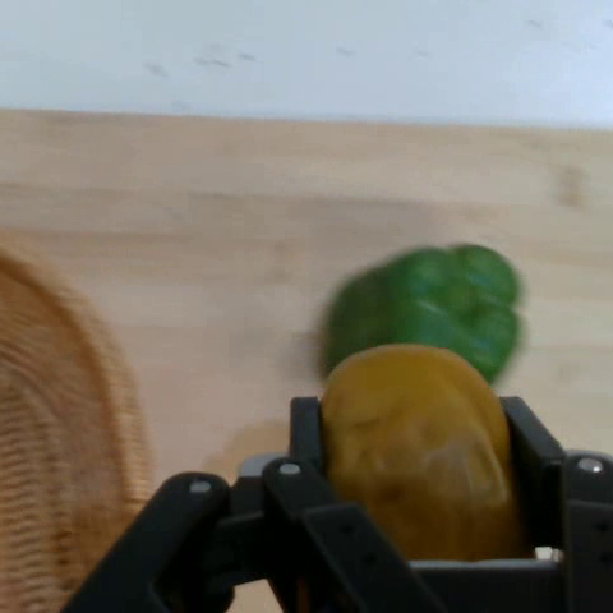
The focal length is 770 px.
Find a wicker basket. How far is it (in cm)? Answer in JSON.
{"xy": [9, 385], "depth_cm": 35.5}
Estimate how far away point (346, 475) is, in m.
0.152
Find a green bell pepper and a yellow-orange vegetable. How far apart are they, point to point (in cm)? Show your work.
Green bell pepper: pixel (429, 307), depth ≈ 29.1 cm
Yellow-orange vegetable: pixel (424, 446), depth ≈ 14.8 cm
Offset across the image ≈ 4.1 cm
Depth offset = 29.1 - 14.8 = 14.3 cm
Distance = √(offset across the image² + depth offset²) = √(4.1² + 14.3²) = 14.9 cm
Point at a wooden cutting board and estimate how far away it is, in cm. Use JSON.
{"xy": [176, 203], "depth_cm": 39.9}
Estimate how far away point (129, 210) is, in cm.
40.0
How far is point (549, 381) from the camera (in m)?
0.356
